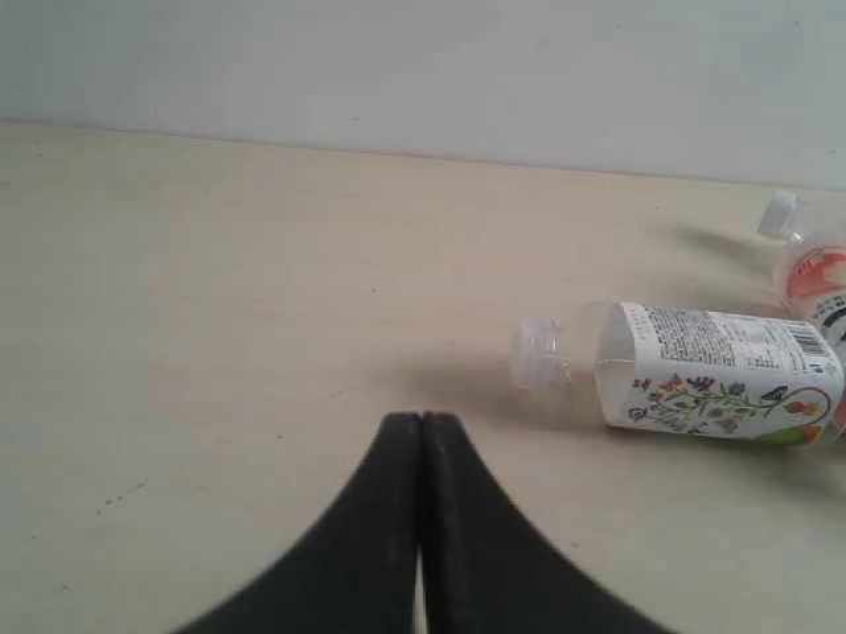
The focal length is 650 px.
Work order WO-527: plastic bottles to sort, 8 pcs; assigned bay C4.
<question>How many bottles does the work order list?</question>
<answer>8 pcs</answer>
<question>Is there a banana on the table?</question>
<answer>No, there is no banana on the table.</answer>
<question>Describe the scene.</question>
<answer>Two clear plastic bottles with printed labels lie on their sides at the right of a light tan surface, one partly cut off by the frame. A pale wall runs along the back, and a dark, pointed shape, probably part of the gripper, rises from the bottom edge. The left side of the surface is mostly empty.</answer>
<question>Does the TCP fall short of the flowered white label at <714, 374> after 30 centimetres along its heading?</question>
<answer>Nope.</answer>
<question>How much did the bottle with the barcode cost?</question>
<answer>I can't tell its cost from the photo.</answer>
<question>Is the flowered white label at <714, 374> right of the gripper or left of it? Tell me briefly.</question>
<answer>Right.</answer>
